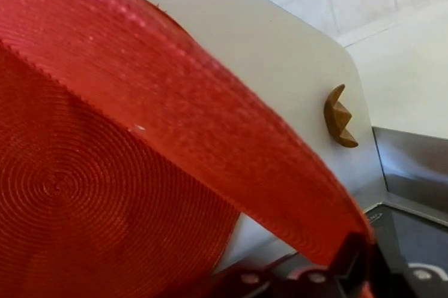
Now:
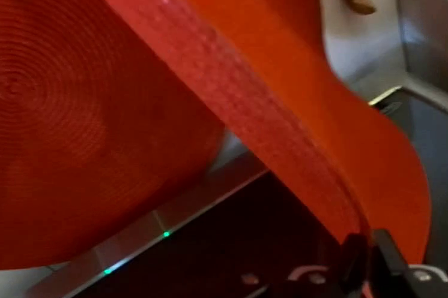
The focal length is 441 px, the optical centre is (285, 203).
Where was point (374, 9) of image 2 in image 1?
[357, 144]
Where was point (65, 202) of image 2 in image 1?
[77, 296]
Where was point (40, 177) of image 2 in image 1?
[60, 268]
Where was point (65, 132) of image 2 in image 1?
[90, 227]
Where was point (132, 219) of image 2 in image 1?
out of view
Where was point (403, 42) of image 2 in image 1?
[383, 174]
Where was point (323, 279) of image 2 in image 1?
on the gripper
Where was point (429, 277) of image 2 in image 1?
on the gripper
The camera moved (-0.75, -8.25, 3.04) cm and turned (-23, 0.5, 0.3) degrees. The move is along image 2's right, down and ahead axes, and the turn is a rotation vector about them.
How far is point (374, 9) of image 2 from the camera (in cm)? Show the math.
Match in image 1: (357, 144)
Lens distortion: small
Without the rotation = (357, 144) rotated by (23, -0.5, -0.3) degrees = (363, -58)
Shift in y = -58 - 9 = -67 px
Pixels from centre = -58 - 203 = -261 px
Depth = (focal length * move down - pixels from centre * move ahead) / shift = (441 * (-8.25) - (-261) * 3.04) / (-67) = (-3638.25 - (-793.44)) / (-67) = -2844.81 / (-67) = 42.5 cm
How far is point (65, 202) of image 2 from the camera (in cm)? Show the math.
Match in image 1: (77, 296)
Lens distortion: small
Without the rotation = (77, 296) rotated by (23, -0.5, -0.3) degrees = (73, 118)
Shift in y = 118 - 202 = -84 px
Pixels from centre = 118 - 203 = -85 px
Depth = (focal length * move down - pixels from centre * move ahead) / shift = (441 * (-8.25) - (-85) * 3.04) / (-84) = (-3638.25 - (-258.4)) / (-84) = -3379.85 / (-84) = 40.2 cm
